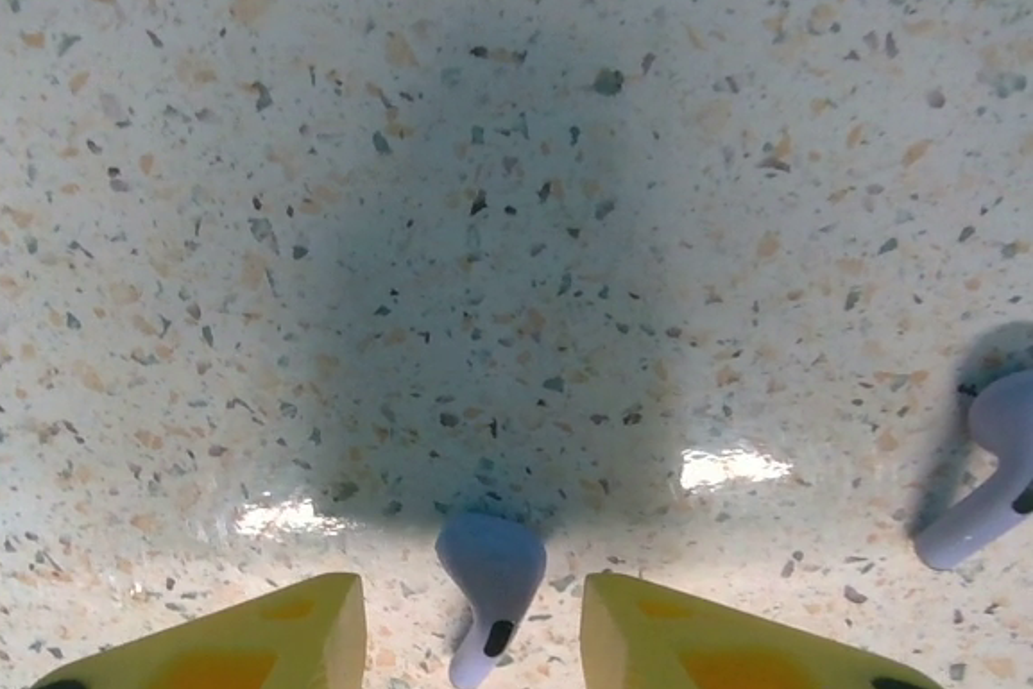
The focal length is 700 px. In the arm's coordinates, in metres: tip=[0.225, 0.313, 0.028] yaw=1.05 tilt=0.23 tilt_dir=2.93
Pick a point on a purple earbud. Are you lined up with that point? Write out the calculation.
Purple earbud: at (491, 566)
Spot straight below the gripper: (478, 562)
Error right in the picture ≈ 0.002 m
Error up in the picture ≈ -0.001 m
Picture right, in the arm's axes = (cos(yaw), sin(yaw)) = (cos(1.05), sin(1.05)) = (0.498, 0.867)
Picture up, in the arm's axes = (-sin(yaw), cos(yaw)) = (-0.867, 0.498)
Move = error right × picture right + error up × picture up = 0.002 × (0.498, 0.867) + (-0.001) × (-0.867, 0.498) = (0.002, 0.001) m
Goal = tip + move = (0.225, 0.313) + (0.002, 0.001) = (0.227, 0.314) m
Distance to move = √(0.002² + 0.001²) = 0.002 m
Lined up (within 0.02 m)? 0.002 < 0.02, so yes
